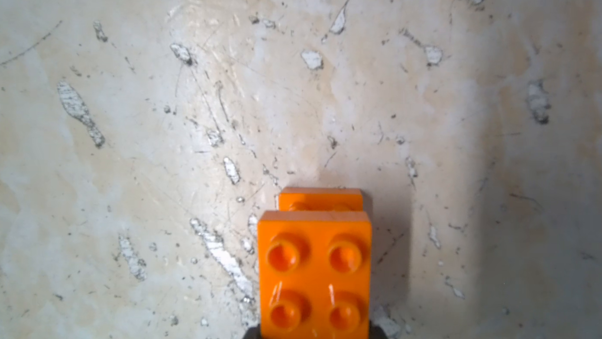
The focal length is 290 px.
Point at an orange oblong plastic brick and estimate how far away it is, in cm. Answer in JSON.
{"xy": [315, 246], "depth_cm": 7.3}
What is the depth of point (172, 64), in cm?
10.3
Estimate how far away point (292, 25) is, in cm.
9.7
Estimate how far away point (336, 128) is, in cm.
10.2
